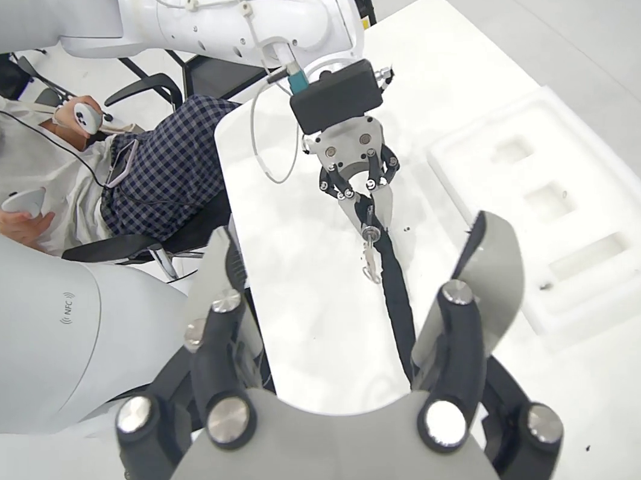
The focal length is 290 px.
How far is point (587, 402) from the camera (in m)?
0.320
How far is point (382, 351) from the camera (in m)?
0.413
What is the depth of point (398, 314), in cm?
40.5
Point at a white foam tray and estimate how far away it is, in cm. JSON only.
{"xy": [596, 238], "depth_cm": 35.0}
